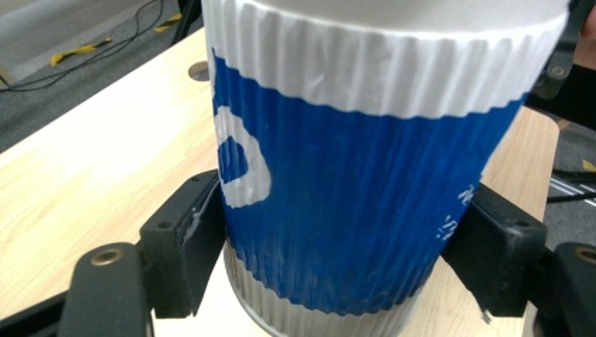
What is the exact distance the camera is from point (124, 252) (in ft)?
0.211

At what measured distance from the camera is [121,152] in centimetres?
38.6

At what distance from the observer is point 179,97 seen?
1.473 ft

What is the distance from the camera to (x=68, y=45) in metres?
1.487

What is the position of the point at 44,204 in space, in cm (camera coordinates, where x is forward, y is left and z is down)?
(34.0, 28.6, 4.0)

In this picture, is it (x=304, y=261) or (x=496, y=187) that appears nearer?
(x=304, y=261)

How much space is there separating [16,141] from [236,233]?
1.516 metres

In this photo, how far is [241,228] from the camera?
72mm

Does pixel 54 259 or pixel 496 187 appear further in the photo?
pixel 496 187

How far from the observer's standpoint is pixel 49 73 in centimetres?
136.6

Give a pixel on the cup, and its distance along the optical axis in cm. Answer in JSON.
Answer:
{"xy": [352, 174], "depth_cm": 5.2}

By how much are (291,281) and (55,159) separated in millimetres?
427

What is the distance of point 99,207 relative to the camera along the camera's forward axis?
13.51 inches

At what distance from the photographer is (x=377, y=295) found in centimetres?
7.1

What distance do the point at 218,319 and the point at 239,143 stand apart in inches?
11.14

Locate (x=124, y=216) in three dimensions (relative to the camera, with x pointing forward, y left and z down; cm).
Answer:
(33.9, 19.5, 5.4)

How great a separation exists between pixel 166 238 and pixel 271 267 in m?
0.024

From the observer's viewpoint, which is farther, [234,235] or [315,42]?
[234,235]
